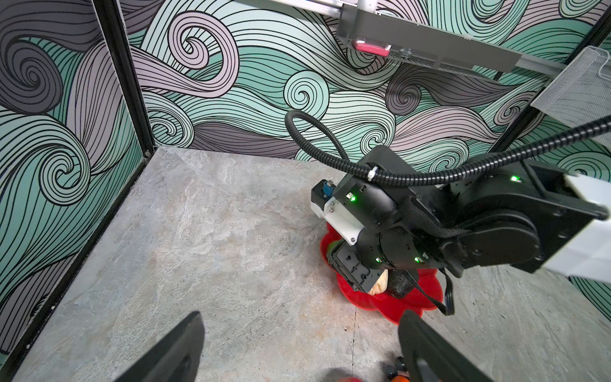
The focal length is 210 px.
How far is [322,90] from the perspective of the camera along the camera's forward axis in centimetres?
62.9

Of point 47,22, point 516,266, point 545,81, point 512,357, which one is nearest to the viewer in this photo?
point 516,266

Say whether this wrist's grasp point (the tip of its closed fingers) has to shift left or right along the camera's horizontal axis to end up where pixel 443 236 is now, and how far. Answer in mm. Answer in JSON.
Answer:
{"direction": "right", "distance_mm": 120}

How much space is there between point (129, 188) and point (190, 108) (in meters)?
0.257

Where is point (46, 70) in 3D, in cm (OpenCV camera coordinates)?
(-41.1, -19.2, 34.6)

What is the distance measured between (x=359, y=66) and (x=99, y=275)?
72.6 cm

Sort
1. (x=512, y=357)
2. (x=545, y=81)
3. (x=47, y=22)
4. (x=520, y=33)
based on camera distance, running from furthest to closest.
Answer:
(x=545, y=81) → (x=520, y=33) → (x=512, y=357) → (x=47, y=22)

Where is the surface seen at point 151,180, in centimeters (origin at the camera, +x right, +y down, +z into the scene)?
(-37.1, -3.8, 53.2)

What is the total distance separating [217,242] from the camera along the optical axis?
45.0 cm

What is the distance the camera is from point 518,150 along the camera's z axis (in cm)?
16.6

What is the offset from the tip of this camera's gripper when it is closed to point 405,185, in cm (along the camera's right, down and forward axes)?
(9.3, -6.0, 9.4)

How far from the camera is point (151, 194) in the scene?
1.642ft

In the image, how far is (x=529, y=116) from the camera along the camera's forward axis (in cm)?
72.4

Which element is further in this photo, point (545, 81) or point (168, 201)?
point (545, 81)

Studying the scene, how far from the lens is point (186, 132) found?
652 millimetres

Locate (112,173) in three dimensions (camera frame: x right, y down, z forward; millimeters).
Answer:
(-455, -53, 517)

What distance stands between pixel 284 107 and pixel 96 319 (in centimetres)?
59.1

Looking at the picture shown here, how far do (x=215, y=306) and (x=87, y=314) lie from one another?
0.595 ft

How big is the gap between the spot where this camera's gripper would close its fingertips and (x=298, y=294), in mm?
335

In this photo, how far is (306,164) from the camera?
28.21 inches

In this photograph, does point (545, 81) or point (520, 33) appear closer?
point (520, 33)

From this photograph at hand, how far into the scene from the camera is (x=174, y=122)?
63.0 cm

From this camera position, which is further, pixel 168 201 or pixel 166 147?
pixel 166 147

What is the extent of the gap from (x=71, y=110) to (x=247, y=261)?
417mm

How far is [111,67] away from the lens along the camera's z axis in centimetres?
48.9

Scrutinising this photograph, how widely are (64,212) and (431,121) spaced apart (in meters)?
0.982

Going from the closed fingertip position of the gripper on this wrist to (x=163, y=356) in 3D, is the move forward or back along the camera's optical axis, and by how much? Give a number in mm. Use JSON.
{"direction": "back", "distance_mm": 27}
